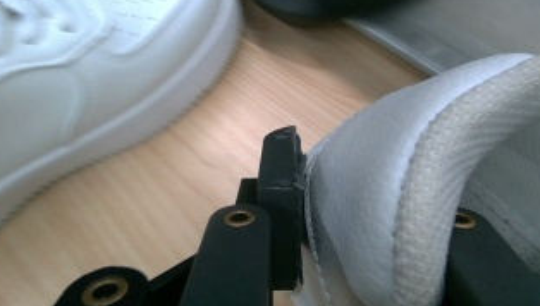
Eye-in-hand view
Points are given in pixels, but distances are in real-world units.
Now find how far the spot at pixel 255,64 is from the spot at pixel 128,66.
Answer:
roughly 8.4 cm
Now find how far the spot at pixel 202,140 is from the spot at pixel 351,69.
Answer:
roughly 10.3 cm
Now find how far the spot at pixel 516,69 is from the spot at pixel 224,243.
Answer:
roughly 6.8 cm
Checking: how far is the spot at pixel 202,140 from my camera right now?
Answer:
roughly 22.1 cm
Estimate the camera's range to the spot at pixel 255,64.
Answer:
roughly 24.1 cm
